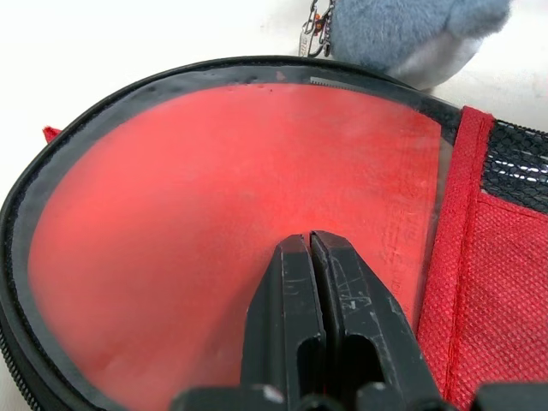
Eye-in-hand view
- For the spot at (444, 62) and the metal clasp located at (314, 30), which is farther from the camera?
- The metal clasp located at (314, 30).
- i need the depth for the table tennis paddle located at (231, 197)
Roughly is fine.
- 119 mm.
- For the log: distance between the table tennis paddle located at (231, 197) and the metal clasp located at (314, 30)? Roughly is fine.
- 129 mm.
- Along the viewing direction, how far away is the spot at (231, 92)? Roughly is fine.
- 161 mm.
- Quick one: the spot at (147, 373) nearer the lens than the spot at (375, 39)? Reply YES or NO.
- YES.
